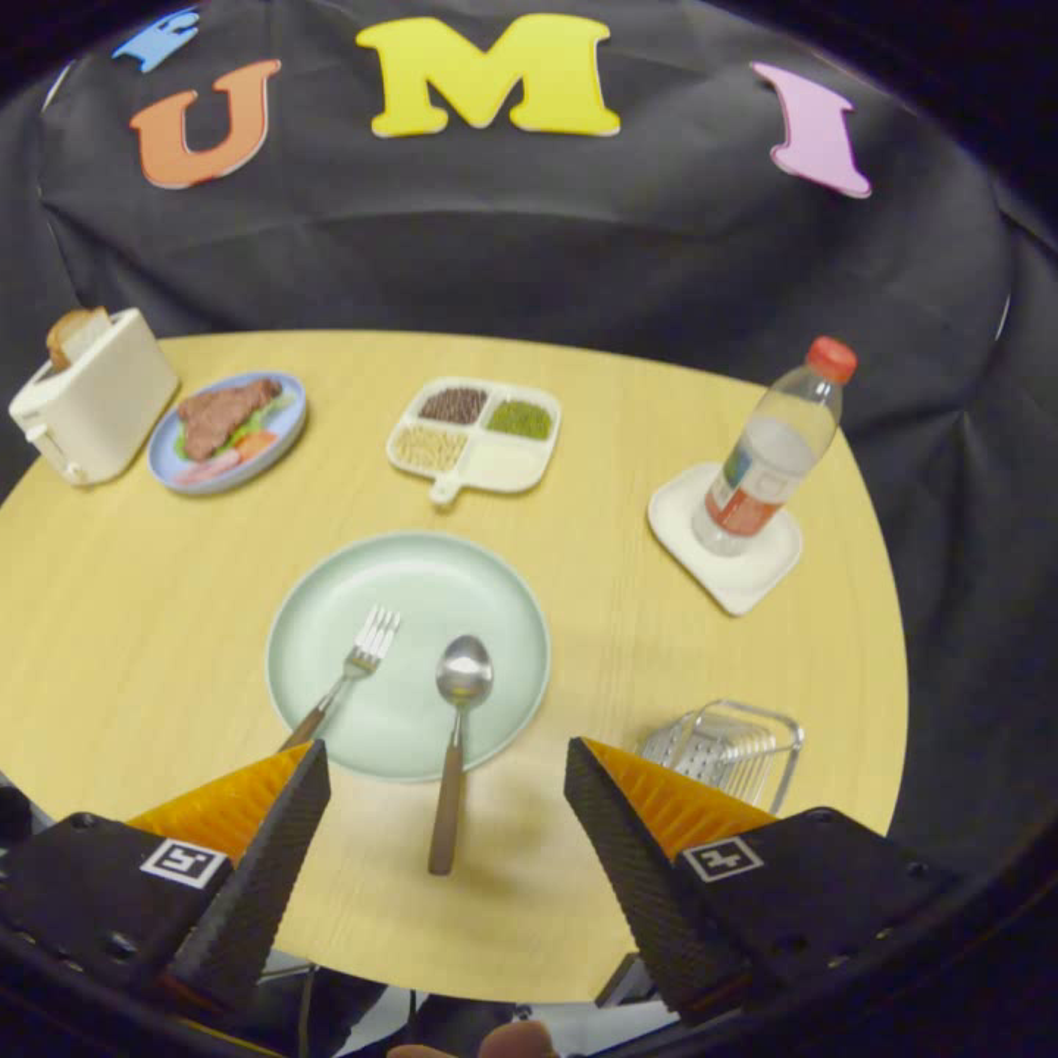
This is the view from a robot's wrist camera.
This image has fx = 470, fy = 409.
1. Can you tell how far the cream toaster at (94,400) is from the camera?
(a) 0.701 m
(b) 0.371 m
b
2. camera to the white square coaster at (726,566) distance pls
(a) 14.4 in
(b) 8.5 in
a
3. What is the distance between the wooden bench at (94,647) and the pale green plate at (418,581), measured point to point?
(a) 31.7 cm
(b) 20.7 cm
a
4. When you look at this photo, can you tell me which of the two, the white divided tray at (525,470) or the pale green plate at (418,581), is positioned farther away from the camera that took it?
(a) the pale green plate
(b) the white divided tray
b
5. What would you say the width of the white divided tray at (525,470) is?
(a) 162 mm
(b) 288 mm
a
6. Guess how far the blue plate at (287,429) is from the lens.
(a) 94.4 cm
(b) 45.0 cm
b
